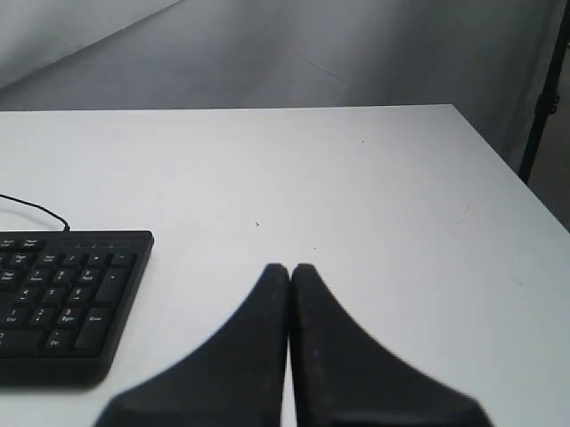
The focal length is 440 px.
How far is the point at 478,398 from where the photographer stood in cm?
28.0

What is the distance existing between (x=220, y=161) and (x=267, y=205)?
115mm

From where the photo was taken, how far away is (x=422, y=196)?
1.559 feet

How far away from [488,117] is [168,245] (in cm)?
74.4

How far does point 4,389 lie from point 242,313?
28.3 centimetres

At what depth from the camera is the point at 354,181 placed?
500 mm

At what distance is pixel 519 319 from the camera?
333mm

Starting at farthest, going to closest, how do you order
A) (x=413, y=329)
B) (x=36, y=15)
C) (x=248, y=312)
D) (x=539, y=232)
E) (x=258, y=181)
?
(x=36, y=15)
(x=258, y=181)
(x=539, y=232)
(x=413, y=329)
(x=248, y=312)

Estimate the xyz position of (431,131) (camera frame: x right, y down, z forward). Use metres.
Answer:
(0.204, -0.090, 0.614)

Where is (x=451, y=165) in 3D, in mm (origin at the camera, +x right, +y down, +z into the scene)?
(200, -36, 532)

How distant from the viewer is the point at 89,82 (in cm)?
86.4

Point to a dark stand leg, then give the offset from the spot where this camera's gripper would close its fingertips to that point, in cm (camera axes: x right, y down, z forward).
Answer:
[539,107], offset (49.1, -20.5, 73.8)

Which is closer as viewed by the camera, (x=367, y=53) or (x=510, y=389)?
(x=510, y=389)

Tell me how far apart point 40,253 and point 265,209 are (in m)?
0.204

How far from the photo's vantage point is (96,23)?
2.635 feet

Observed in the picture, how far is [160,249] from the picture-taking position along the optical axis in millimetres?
401

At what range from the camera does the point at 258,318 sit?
85mm
